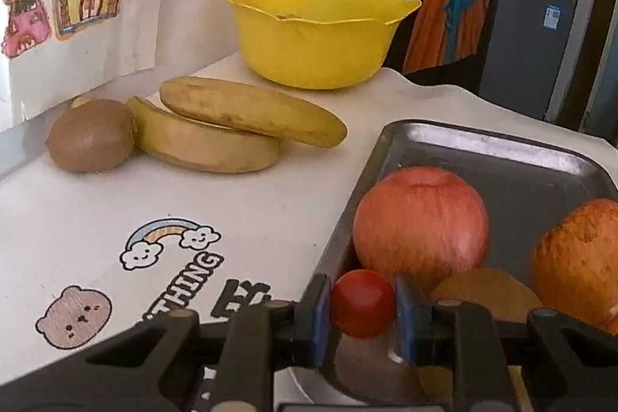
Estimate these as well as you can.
Q: Numbering the items starting from the image's right edge, which gets number 1, the kiwi located at <93, 137> or the small red cherry tomato located at <360, 298>?
A: the small red cherry tomato
Q: If the small red cherry tomato located at <360, 298> tows the banana located at <232, 105> behind it, which way is the pair heading in the image, right or left?
A: right
Q: Which would a lidar pulse from the camera bounce back from sooner: the kiwi located at <93, 137> or the small red cherry tomato located at <360, 298>?
A: the small red cherry tomato
